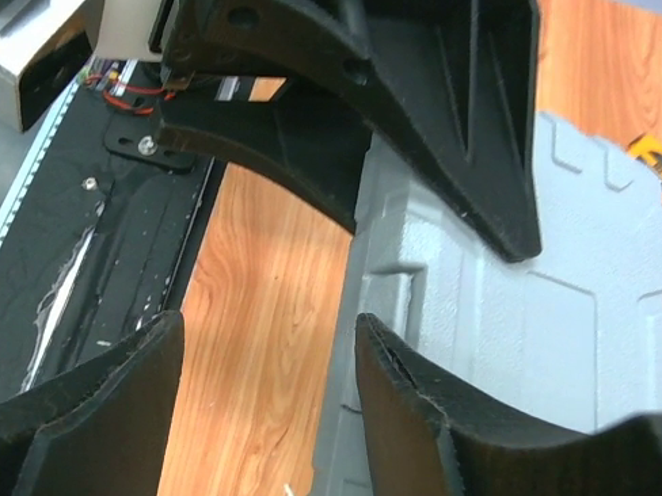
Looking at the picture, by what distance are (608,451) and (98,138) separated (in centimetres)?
41.2

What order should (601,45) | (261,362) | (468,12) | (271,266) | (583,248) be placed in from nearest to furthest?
1. (468,12)
2. (583,248)
3. (261,362)
4. (271,266)
5. (601,45)

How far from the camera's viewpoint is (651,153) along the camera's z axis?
485 millimetres

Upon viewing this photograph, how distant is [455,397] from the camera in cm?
8.9

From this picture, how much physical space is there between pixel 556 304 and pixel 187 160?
30.0 centimetres

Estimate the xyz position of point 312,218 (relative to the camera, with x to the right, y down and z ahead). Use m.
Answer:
(-0.015, -0.022, 0.408)

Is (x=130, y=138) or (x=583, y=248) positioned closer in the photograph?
(x=583, y=248)

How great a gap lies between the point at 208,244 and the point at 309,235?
7.7 cm

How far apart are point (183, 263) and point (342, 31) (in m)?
0.273

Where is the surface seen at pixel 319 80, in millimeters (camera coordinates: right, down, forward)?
(-3, -45, 144)

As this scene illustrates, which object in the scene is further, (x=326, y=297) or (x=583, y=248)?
(x=326, y=297)

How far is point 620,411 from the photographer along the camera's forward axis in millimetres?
173

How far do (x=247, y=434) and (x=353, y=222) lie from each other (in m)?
0.198

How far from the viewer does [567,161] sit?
0.623ft

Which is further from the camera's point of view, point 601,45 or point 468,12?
point 601,45

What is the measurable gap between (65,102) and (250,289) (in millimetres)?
208

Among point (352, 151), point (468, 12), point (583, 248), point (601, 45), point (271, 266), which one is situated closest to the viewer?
point (468, 12)

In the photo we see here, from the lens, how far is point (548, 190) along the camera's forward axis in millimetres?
183

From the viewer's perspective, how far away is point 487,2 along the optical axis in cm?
15.7

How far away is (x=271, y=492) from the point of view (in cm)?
32.6

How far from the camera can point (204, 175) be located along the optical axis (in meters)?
0.402

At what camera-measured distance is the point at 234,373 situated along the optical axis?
350 millimetres

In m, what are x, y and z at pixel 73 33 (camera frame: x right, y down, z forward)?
(-0.070, -0.058, 0.138)
